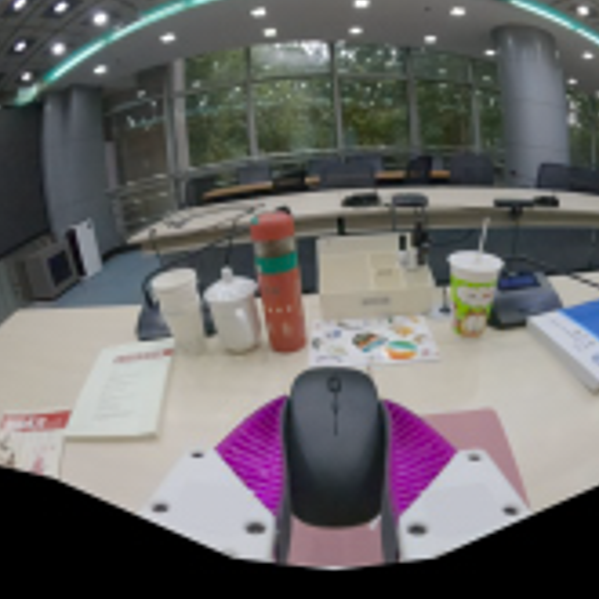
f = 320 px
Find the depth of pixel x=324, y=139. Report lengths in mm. Estimated at 4636 millimeters.
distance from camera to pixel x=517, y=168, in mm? Estimated at 3112 millimeters.
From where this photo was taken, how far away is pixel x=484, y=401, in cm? That's 35.4 centimeters.
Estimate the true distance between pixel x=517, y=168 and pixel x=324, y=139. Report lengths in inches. Just about 117.3 inches.
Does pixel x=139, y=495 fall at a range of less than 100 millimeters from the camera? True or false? False.
